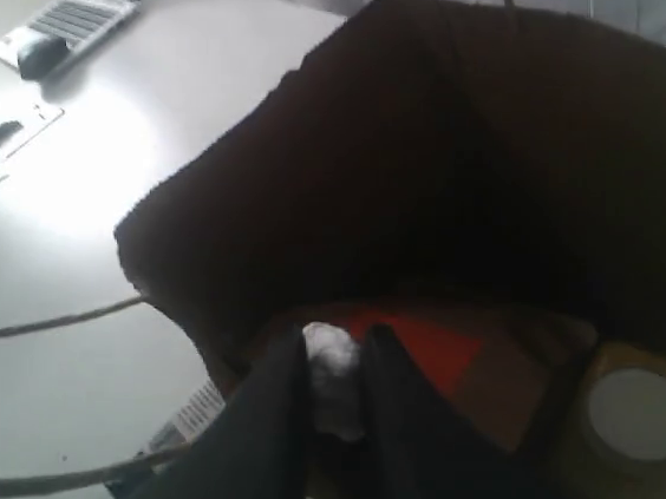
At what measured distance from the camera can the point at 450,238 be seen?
395 mm

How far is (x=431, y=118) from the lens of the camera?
1.039 feet

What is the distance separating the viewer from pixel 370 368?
0.10m

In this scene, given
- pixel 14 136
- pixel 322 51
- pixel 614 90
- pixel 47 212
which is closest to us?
pixel 614 90

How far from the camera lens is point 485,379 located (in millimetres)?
253

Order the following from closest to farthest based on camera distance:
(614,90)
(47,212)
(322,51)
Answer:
(614,90) → (322,51) → (47,212)

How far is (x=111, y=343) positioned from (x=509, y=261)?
0.36m

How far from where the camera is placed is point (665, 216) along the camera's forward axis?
0.811 ft

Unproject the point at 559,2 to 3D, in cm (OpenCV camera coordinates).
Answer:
(24.2, -26.5, 62.1)

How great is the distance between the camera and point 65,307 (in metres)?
0.59

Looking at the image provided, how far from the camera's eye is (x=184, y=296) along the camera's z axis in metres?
0.25

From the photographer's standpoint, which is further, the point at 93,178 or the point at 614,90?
the point at 93,178

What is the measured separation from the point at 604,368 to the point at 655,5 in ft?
1.44

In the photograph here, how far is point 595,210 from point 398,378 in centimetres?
22.6

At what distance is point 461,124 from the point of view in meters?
0.31

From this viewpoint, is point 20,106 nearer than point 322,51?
No

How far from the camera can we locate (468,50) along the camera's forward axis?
0.846ft

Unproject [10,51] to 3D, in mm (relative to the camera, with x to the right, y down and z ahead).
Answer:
(-564, -347, 999)

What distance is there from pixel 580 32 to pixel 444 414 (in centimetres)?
17.5

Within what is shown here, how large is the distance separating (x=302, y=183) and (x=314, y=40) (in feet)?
1.70

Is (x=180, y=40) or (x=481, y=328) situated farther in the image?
(x=180, y=40)

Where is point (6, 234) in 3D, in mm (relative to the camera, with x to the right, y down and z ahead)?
(-387, -18, 688)

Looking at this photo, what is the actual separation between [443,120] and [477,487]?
0.889ft
